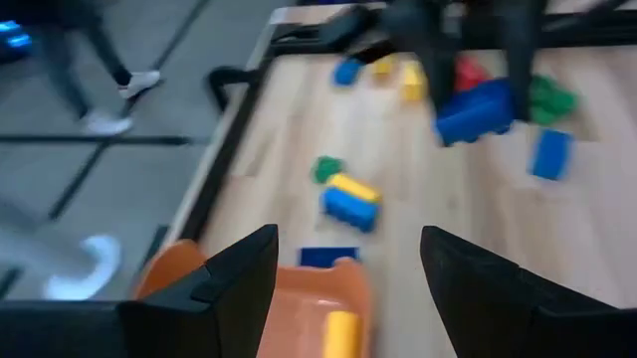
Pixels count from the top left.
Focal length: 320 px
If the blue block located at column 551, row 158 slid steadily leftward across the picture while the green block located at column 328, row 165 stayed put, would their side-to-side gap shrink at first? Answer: yes
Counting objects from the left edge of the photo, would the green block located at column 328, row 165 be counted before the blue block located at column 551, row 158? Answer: yes
